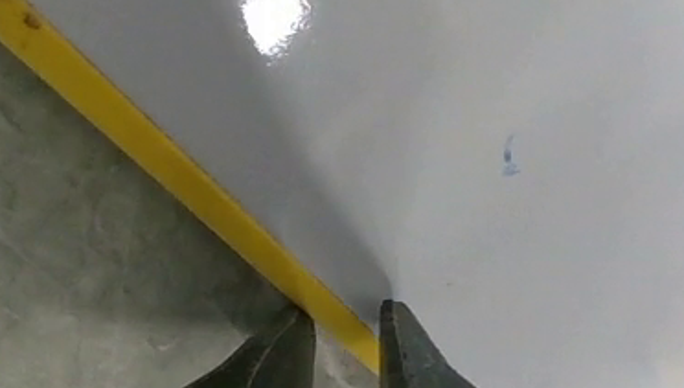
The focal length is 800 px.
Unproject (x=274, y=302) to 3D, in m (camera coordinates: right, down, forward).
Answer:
(-0.012, 0.020, 0.147)

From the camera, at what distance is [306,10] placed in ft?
0.39

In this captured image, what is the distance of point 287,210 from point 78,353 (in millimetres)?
44

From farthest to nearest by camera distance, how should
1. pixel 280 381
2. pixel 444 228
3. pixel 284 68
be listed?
pixel 444 228, pixel 284 68, pixel 280 381

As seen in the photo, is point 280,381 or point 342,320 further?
point 342,320

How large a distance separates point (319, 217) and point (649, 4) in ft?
0.23

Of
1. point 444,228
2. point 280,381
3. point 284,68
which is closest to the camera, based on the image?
point 280,381

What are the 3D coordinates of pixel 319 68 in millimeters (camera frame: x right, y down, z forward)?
(-3, -19, 123)

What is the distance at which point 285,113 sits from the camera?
0.12 metres

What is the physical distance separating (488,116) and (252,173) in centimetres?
4.2

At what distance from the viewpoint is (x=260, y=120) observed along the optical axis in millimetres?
125

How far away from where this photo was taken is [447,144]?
0.14 meters

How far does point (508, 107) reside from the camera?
5.47 inches

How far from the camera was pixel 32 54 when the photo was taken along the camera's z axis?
10.7 cm

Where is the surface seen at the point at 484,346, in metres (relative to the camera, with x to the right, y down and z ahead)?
(0.031, 0.034, 0.173)

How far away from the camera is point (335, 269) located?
0.15m

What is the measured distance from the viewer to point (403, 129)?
0.441 feet

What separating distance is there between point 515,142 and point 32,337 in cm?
9.0

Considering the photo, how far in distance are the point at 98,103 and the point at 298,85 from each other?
30 millimetres

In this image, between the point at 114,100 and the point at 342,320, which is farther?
the point at 342,320

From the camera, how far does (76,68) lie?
0.360 feet

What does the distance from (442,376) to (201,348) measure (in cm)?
5.9

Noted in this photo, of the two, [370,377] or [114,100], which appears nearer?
[114,100]
